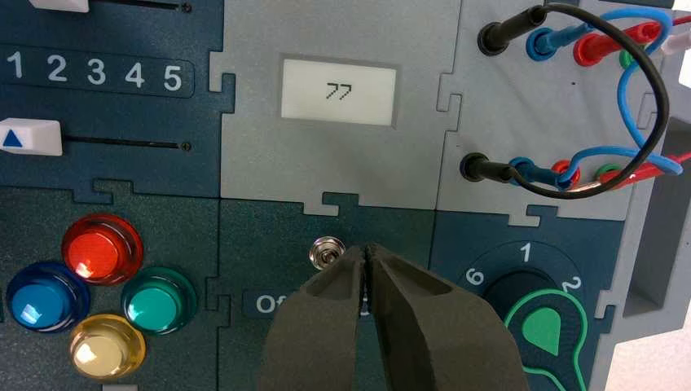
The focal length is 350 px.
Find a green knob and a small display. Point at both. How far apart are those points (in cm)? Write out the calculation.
Green knob: pixel (547, 327), depth ≈ 15.5 cm
Small display: pixel (338, 91), depth ≈ 15.1 cm
Gap across the image ≈ 14.1 cm
Depth gap = 15.5 - 15.1 = 0.4 cm
Straight-line distance = √(gap across the image² + depth gap²) = √(14.1² + 0.4²) = 14.1 cm
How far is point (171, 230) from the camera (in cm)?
15.5
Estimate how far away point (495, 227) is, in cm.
16.8
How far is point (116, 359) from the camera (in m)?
0.154
